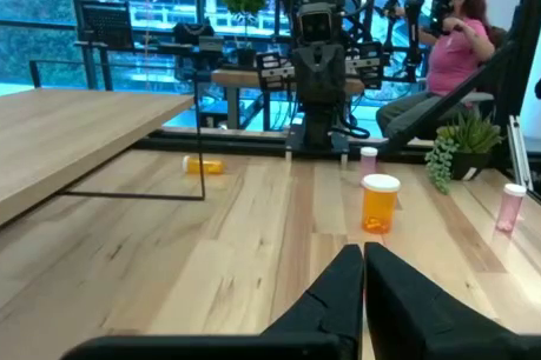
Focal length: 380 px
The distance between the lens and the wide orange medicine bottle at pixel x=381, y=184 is 47.0 centimeters.
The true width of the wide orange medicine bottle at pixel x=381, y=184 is 3.9 centimeters.
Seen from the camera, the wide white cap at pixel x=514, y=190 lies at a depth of 49.8 centimeters.
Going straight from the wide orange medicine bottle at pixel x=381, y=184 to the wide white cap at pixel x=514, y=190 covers 18.1 centimeters.
